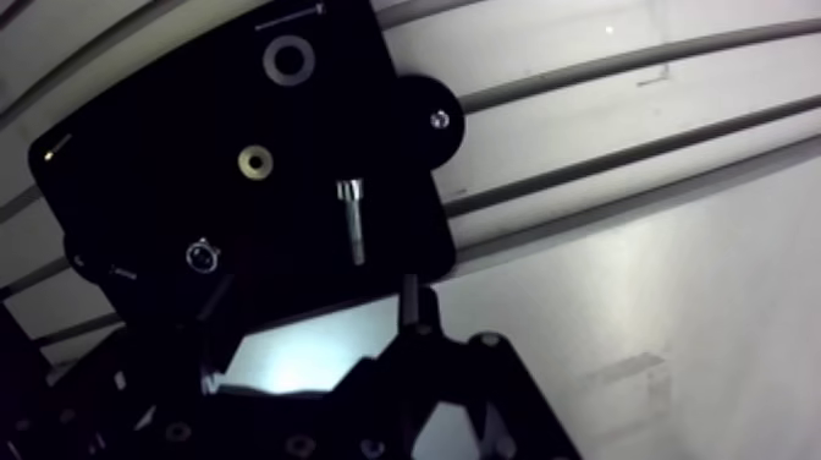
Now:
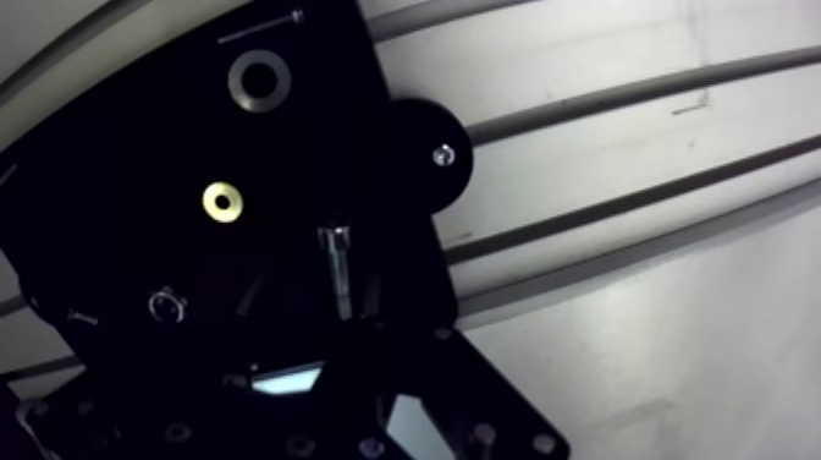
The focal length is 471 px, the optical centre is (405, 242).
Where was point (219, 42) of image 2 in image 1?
[256, 29]
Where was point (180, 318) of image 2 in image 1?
[213, 267]
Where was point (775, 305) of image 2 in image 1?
[751, 264]
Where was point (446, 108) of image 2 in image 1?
[442, 81]
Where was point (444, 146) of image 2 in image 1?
[440, 111]
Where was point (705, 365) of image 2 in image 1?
[688, 320]
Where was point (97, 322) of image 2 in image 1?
[135, 277]
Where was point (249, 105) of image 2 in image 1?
[280, 80]
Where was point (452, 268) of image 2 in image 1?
[451, 221]
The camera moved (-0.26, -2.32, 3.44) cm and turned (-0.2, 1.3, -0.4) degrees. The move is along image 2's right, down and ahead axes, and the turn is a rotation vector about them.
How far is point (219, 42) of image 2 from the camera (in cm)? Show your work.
Same point in image 1: (256, 29)
Lens distortion: too large to triangulate
Depth ≈ 14.5 cm
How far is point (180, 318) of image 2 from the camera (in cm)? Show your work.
Same point in image 1: (213, 267)
Lens distortion: too large to triangulate
Depth ≈ 19.4 cm
